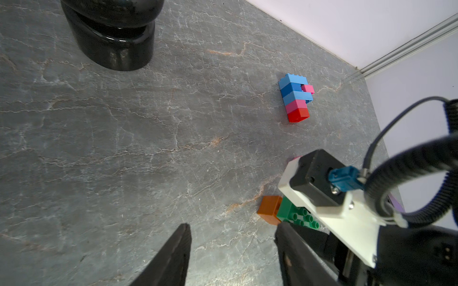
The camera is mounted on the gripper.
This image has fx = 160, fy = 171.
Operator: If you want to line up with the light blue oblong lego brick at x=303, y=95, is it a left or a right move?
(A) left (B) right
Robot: (B) right
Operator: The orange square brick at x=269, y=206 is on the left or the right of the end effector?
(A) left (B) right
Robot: (B) right
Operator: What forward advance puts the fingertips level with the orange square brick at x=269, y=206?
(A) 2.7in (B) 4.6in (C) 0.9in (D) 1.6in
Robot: (B) 4.6in
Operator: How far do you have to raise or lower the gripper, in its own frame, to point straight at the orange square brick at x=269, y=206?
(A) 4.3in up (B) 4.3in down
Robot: (B) 4.3in down
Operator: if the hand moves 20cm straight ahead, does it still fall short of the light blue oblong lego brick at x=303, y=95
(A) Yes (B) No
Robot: (A) Yes
